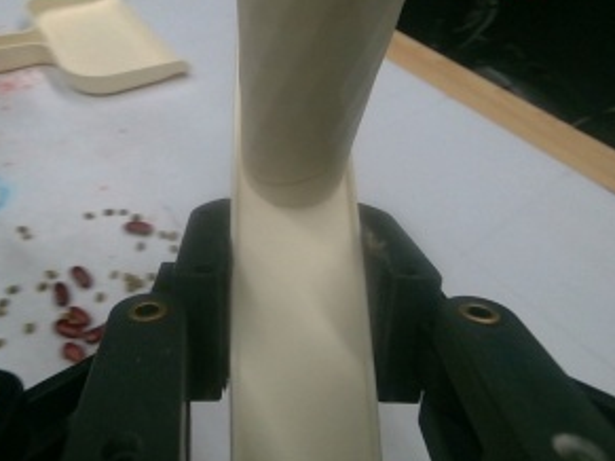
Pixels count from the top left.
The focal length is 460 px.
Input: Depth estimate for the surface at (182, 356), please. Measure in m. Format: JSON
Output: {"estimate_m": 0.062}
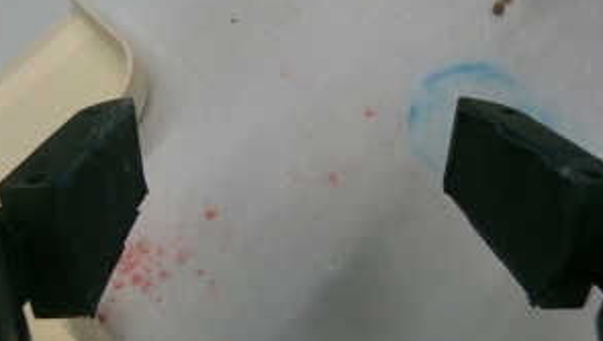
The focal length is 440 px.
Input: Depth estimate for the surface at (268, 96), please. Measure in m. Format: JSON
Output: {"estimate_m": 0.178}
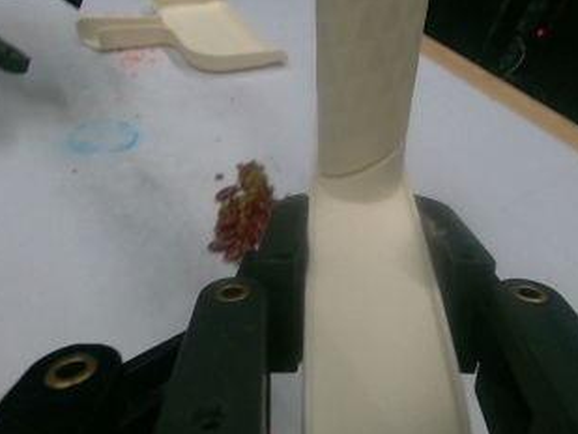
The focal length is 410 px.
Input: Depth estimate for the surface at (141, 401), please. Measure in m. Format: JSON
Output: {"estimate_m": 0.067}
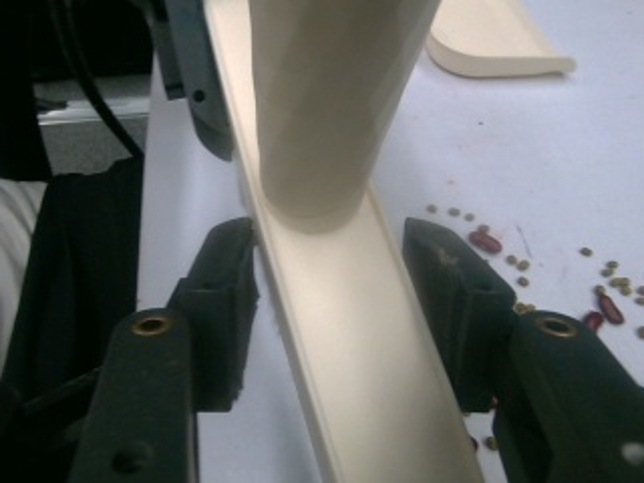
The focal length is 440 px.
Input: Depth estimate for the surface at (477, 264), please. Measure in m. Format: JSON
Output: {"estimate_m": 0.088}
